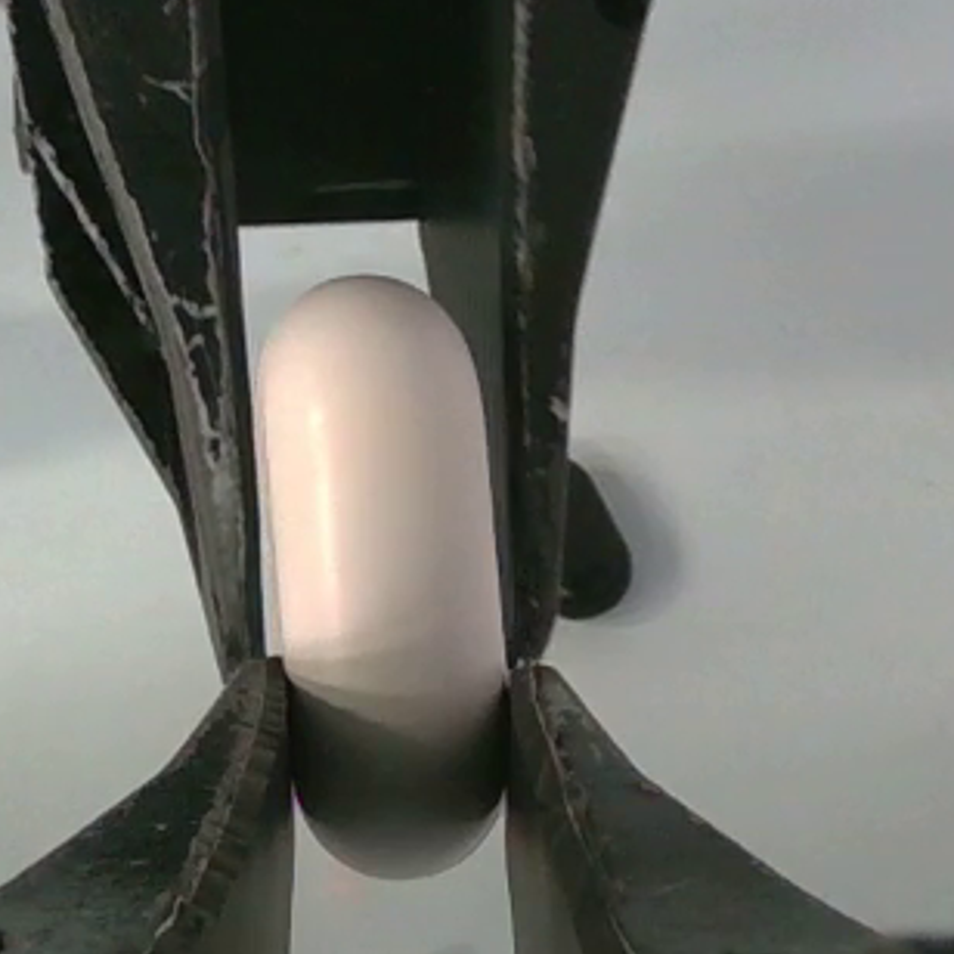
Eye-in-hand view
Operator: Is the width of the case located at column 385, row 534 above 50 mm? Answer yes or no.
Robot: no
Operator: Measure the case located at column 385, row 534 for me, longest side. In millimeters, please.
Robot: 65
